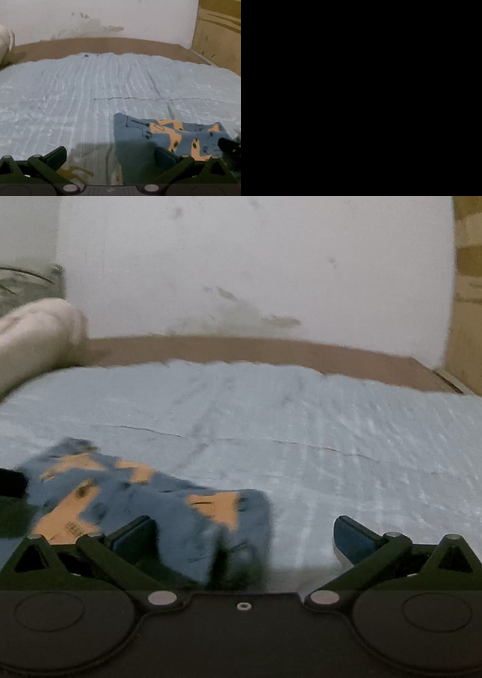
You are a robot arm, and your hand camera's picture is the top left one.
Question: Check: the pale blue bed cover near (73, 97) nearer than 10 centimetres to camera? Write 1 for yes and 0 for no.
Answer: 0

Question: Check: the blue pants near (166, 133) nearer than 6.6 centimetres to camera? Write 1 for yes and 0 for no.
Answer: 0

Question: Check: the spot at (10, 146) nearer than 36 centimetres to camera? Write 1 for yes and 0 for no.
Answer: 1

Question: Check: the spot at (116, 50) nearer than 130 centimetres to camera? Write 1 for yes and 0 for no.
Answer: 1

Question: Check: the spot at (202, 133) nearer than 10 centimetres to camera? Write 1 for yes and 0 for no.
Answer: 0

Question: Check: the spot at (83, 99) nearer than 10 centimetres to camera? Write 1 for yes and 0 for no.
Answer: 0

